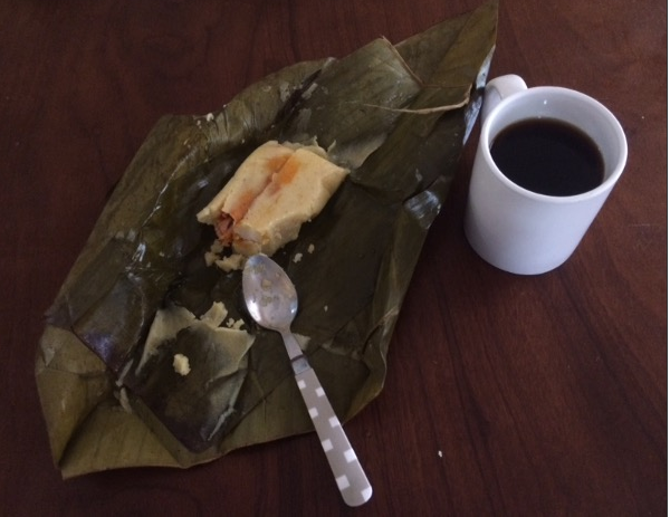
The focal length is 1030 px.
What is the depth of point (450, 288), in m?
0.618
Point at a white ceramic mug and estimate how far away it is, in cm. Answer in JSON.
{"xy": [520, 209], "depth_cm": 56.3}
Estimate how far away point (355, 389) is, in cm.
58.7
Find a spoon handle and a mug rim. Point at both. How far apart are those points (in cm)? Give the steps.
Spoon handle: at (333, 439), depth ≈ 56.2 cm
Mug rim: at (575, 96), depth ≈ 58.3 cm
Gap in the image plane ≈ 23.4 cm
Depth gap = 58.3 − 56.2 = 2.1 cm
Straight-line distance = √(gap in the image plane² + depth gap²) = √(23.4² + 2.1²) = 23.5 cm
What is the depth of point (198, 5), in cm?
76.1
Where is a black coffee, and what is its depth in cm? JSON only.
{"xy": [548, 158], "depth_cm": 59.0}
